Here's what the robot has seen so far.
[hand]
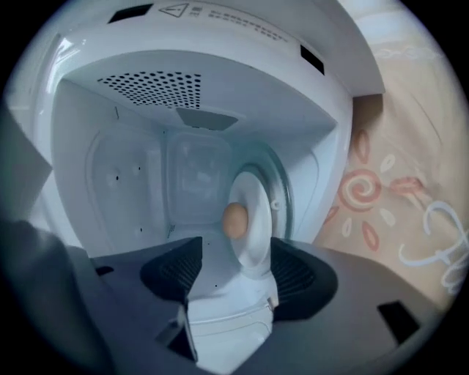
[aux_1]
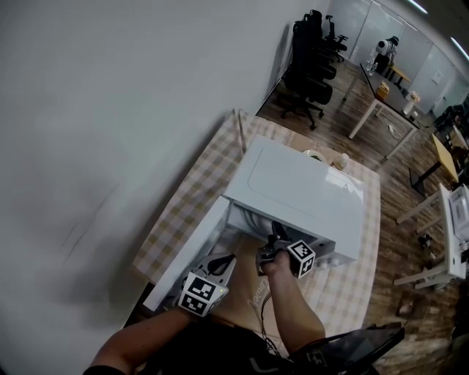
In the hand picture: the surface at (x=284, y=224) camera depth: 13 cm
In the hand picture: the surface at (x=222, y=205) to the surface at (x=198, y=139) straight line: 20 cm
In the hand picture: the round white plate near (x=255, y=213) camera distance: 15 cm
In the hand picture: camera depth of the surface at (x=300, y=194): 11 cm
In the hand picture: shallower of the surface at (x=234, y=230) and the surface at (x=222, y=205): The surface at (x=234, y=230)
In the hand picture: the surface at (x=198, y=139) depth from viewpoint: 26 cm
